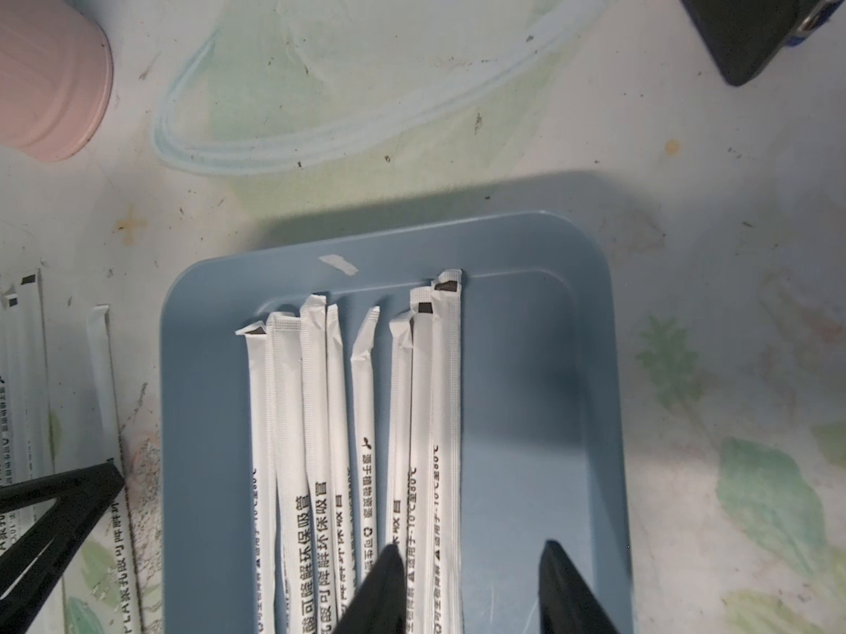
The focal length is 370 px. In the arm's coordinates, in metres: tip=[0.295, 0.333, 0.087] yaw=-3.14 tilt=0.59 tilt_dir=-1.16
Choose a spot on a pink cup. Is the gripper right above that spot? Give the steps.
Pink cup: at (19, 61)
Spot straight below the gripper: (504, 478)
Offset right in the image ≈ -0.250 m
Offset up in the image ≈ 0.193 m
Image right, in the arm's axes = (cos(yaw), sin(yaw)) = (cos(-3.14), sin(-3.14)) = (-1.000, -0.002)
Image up, in the arm's axes = (-sin(yaw), cos(yaw)) = (0.002, -1.000)
Move = offset right · image right + offset up · image up = -0.250 · (-1.000, -0.002) + 0.193 · (0.002, -1.000) = (0.250, -0.193) m
Goal = tip + move = (0.295, 0.333) + (0.250, -0.193) = (0.545, 0.140) m
Length of the move = √(0.250² + (-0.193)²) = 0.316 m
Lined up (within 0.02 m)? 0.316 ≥ 0.02, so no
